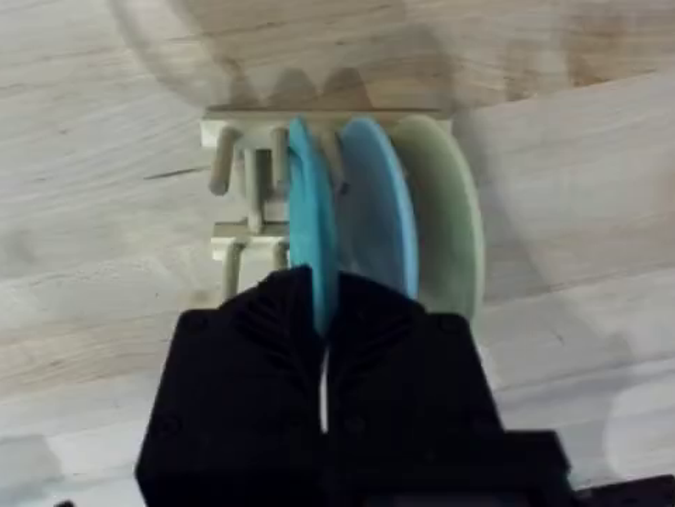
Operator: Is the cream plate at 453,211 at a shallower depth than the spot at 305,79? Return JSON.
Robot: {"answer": true}
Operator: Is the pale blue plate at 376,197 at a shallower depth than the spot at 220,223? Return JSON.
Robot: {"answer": true}
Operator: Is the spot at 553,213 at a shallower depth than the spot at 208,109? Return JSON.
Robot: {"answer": false}
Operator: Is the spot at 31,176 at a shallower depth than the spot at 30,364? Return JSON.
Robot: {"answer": true}
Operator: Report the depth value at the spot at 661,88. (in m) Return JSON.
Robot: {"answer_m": 0.28}
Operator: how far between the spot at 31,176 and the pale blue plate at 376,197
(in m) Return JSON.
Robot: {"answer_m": 0.19}
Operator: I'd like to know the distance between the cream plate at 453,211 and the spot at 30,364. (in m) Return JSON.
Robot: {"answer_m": 0.30}
